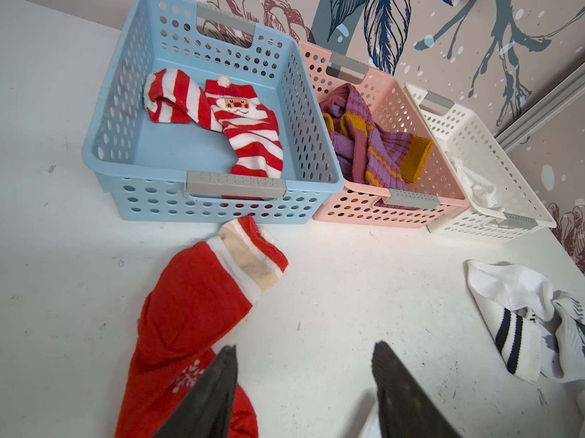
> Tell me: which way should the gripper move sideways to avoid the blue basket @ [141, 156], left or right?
right
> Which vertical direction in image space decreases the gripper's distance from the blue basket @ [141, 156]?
up
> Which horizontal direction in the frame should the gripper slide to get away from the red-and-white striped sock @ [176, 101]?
right
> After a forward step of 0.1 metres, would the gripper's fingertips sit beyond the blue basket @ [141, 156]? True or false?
False.
